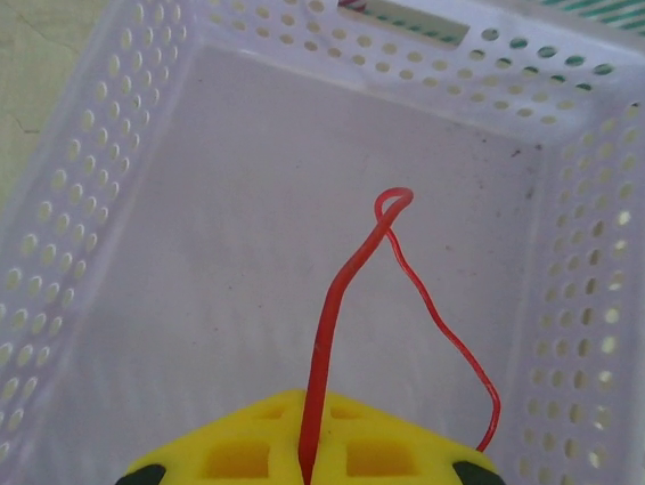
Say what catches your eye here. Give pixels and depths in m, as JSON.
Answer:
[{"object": "lilac basket", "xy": [401, 5], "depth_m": 0.225}]

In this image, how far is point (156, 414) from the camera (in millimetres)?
223

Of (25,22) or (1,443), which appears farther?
(25,22)

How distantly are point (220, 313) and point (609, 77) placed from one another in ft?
0.762

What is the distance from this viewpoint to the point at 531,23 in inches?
8.51

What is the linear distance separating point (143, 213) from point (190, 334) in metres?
0.073

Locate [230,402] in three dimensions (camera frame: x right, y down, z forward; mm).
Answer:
(-48, 83, 229)

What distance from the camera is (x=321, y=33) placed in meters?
0.255

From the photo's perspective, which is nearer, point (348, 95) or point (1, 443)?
point (1, 443)

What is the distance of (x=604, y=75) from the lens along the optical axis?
22.9cm

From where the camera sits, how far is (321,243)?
0.840 feet

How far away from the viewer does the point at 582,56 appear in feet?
0.745

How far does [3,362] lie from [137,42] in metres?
0.155

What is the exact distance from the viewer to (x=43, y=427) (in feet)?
0.703

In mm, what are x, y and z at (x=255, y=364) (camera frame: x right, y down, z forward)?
(-35, 65, 235)

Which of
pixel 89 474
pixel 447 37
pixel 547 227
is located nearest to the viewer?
pixel 89 474

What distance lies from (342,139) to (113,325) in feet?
0.551

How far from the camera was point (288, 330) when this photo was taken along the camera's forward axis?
0.242m
